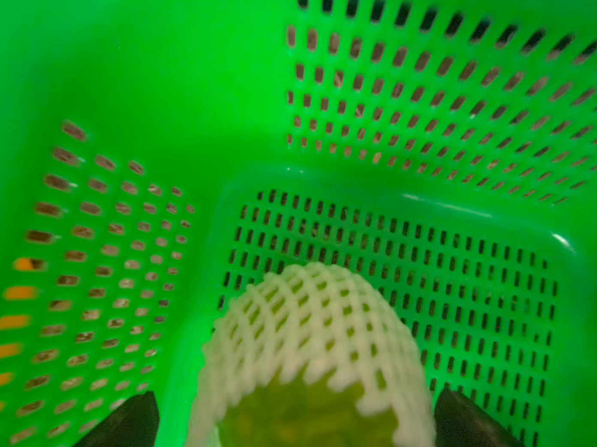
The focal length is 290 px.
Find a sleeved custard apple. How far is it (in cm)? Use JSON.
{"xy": [310, 431], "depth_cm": 6.8}
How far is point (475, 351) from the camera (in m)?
0.141
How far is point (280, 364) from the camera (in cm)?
7.3
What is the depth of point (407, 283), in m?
0.146
